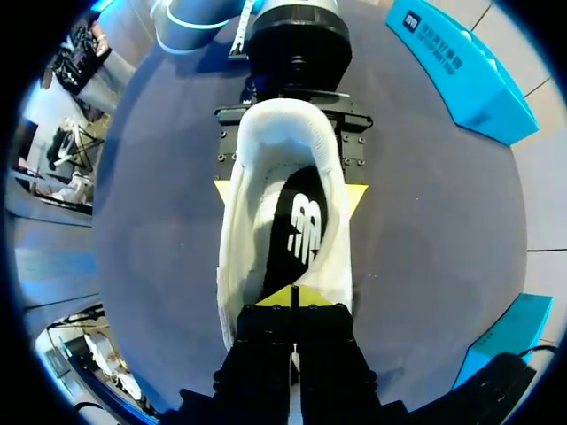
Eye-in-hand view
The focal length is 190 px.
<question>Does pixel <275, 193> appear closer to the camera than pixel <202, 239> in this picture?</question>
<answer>Yes</answer>
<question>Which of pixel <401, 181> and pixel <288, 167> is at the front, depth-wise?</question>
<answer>Pixel <288, 167></answer>
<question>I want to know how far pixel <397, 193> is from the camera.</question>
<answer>186 mm</answer>
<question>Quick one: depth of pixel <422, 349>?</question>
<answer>165 mm</answer>
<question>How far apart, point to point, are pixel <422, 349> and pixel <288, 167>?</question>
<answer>288 mm</answer>
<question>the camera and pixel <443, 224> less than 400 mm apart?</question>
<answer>Yes</answer>
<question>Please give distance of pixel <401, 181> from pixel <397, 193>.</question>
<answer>16 mm</answer>
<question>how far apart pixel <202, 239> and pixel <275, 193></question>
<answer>96 mm</answer>
